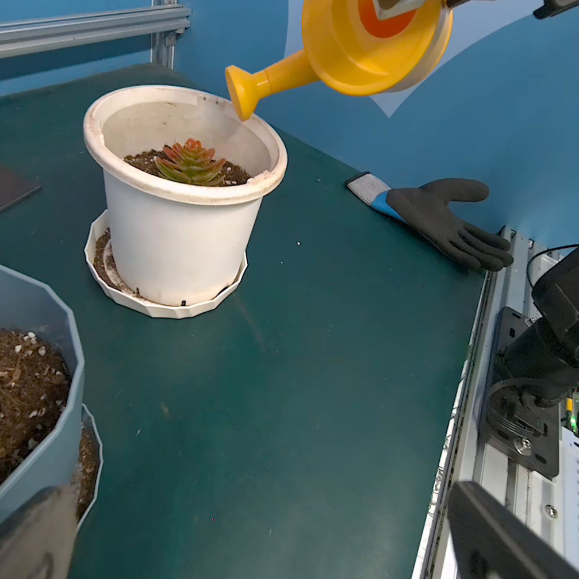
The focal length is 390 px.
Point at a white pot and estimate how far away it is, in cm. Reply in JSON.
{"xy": [178, 242], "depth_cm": 31.0}
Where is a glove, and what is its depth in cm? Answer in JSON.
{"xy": [447, 221], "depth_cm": 54.0}
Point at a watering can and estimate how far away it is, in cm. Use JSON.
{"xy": [369, 52], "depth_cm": 26.4}
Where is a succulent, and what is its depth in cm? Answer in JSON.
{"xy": [190, 162], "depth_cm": 32.8}
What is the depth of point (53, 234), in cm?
39.8
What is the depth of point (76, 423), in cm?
18.5
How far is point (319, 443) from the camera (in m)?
0.32
